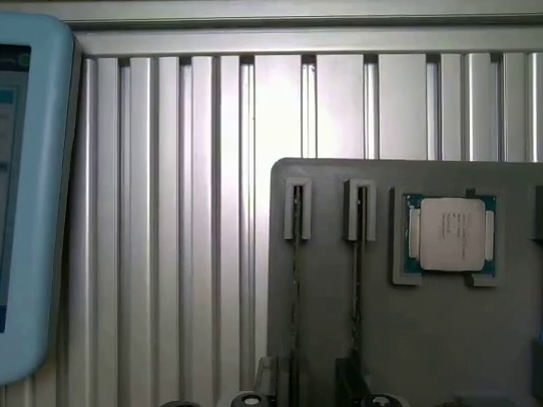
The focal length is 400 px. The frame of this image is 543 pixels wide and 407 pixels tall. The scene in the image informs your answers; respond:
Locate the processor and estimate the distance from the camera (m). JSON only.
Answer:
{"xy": [451, 234], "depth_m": 0.225}

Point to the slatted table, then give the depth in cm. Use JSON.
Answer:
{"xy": [187, 236], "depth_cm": 25.5}

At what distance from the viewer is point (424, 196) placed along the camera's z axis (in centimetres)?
23.0

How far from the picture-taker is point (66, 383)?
0.252 m

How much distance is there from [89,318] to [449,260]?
226 millimetres

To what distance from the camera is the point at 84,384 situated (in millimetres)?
250

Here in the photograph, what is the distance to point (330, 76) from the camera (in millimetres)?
255

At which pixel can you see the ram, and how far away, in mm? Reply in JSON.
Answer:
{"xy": [297, 297], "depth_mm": 234}

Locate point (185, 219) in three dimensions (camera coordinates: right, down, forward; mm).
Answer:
(-55, 11, 255)

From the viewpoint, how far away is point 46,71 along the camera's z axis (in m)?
0.228

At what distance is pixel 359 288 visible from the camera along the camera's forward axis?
23.2cm

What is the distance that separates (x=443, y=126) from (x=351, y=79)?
66mm

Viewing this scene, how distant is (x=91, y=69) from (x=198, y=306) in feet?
0.558

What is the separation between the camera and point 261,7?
0.258 meters

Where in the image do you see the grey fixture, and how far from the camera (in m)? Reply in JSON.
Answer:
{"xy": [438, 376], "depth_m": 0.233}

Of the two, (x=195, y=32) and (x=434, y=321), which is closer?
(x=434, y=321)

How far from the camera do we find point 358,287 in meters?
0.232

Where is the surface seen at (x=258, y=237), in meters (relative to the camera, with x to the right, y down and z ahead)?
(-0.008, 0.022, 0.251)

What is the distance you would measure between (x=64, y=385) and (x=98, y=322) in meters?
0.049

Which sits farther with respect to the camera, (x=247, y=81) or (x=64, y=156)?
(x=247, y=81)
